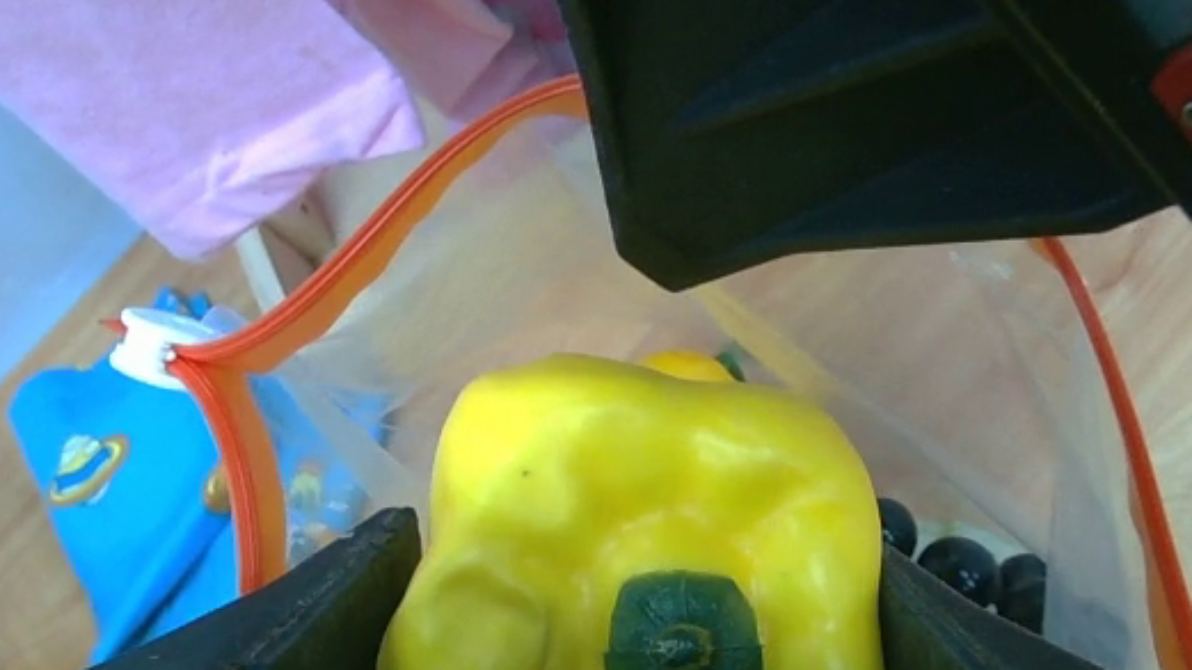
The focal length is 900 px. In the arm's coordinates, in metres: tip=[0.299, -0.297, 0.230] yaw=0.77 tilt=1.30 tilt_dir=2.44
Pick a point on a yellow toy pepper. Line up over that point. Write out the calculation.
Yellow toy pepper: at (632, 664)
Spot straight below the gripper: (634, 544)
Offset right in the picture ≈ 0.014 m
Offset up in the picture ≈ -0.026 m
Picture right, in the arm's axes = (cos(yaw), sin(yaw)) = (cos(0.77), sin(0.77)) = (0.718, 0.696)
Picture up, in the arm's axes = (-sin(yaw), cos(yaw)) = (-0.696, 0.718)
Move = offset right × picture right + offset up × picture up = 0.014 × (0.718, 0.696) + (-0.026) × (-0.696, 0.718) = (0.028, -0.009) m
Target = tip + move = (0.299, -0.297) + (0.028, -0.009) = (0.327, -0.306) m
Distance to move = √(0.028² + (-0.009)²) = 0.029 m
Lined up already (within 0.02 m)? 0.029 ≥ 0.02, so no
